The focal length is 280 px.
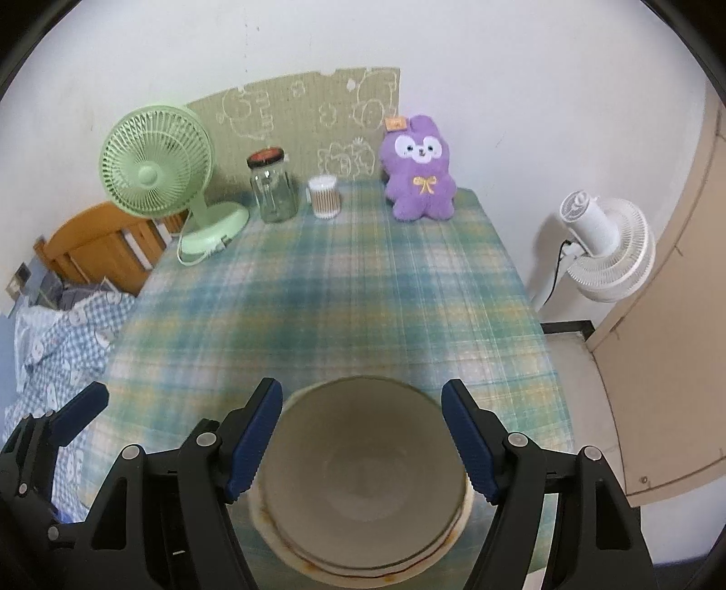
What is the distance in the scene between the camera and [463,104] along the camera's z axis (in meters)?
0.434

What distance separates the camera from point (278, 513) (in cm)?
13.1

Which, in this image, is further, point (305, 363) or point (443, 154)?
point (443, 154)

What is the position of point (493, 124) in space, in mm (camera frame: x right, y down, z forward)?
(289, -406, 459)

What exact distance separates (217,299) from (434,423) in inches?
15.12

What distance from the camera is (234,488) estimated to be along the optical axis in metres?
0.062

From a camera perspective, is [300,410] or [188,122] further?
[188,122]

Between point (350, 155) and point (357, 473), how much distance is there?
590 millimetres

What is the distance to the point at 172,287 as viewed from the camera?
1.428 ft

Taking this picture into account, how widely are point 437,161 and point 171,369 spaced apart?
0.563 metres

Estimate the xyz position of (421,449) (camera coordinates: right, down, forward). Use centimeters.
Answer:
(3.5, 8.2, 14.7)

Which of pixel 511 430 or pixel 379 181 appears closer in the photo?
pixel 511 430

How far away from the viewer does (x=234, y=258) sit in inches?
18.41

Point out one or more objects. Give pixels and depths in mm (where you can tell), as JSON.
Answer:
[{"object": "scalloped plate", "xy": [290, 551]}, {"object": "plaid tablecloth", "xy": [327, 290], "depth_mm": 405}, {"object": "bowl", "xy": [363, 472], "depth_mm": 146}]

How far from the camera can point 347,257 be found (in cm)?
44.9

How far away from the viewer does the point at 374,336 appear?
0.354 m

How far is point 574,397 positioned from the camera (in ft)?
3.080

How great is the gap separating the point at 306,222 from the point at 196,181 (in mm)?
228
